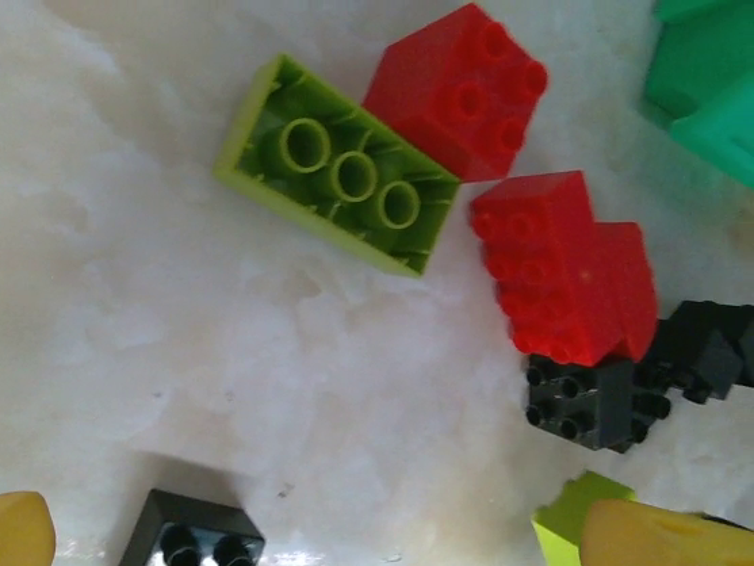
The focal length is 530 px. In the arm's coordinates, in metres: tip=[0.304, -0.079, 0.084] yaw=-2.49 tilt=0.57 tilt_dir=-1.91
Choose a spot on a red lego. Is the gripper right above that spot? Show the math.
Red lego: pixel (632, 280)
Going straight down, the gripper lands at: (201, 413)
Error right in the picture ~ 0.143 m
Error up in the picture ~ 0.037 m
Picture right, in the arm's axes = (cos(yaw), sin(yaw)) = (cos(-2.49), sin(-2.49)) = (-0.795, -0.606)
Picture up, in the arm's axes = (-sin(yaw), cos(yaw)) = (0.606, -0.795)
Move = error right * picture right + error up * picture up = 0.143 * (-0.795, -0.606) + 0.037 * (0.606, -0.795) = (-0.091, -0.116) m
Target = tip + move = (0.304, -0.079) + (-0.091, -0.116) = (0.213, -0.195) m
Distance to move = sqrt((-0.091)**2 + (-0.116)**2) = 0.147 m
Lined up (within 0.02 m)? 0.147 >= 0.02, so no
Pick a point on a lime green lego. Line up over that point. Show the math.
Lime green lego: pixel (557, 521)
Going straight down, the gripper lands at: (201, 413)
Error right in the picture ~ 0.115 m
Error up in the picture ~ -0.047 m
Picture right, in the arm's axes = (cos(yaw), sin(yaw)) = (cos(-2.49), sin(-2.49)) = (-0.795, -0.606)
Picture up, in the arm's axes = (-sin(yaw), cos(yaw)) = (0.606, -0.795)
Move = error right * picture right + error up * picture up = 0.115 * (-0.795, -0.606) + (-0.047) * (0.606, -0.795) = (-0.120, -0.032) m
Target = tip + move = (0.304, -0.079) + (-0.120, -0.032) = (0.184, -0.111) m
Distance to move = sqrt((-0.120)**2 + (-0.032)**2) = 0.124 m
Lined up before the move (within 0.02 m)? 0.124 >= 0.02, so no
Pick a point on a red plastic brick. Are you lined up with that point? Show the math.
Red plastic brick: pixel (458, 87)
Going straight down, the gripper lands at: (201, 413)
Error right in the picture ~ 0.052 m
Error up in the picture ~ 0.086 m
Picture right, in the arm's axes = (cos(yaw), sin(yaw)) = (cos(-2.49), sin(-2.49)) = (-0.795, -0.606)
Picture up, in the arm's axes = (-sin(yaw), cos(yaw)) = (0.606, -0.795)
Move = error right * picture right + error up * picture up = 0.052 * (-0.795, -0.606) + 0.086 * (0.606, -0.795) = (0.011, -0.100) m
Target = tip + move = (0.304, -0.079) + (0.011, -0.100) = (0.315, -0.179) m
Distance to move = sqrt(0.011**2 + (-0.100)**2) = 0.101 m
Lined up (within 0.02 m)? 0.101 >= 0.02, so no
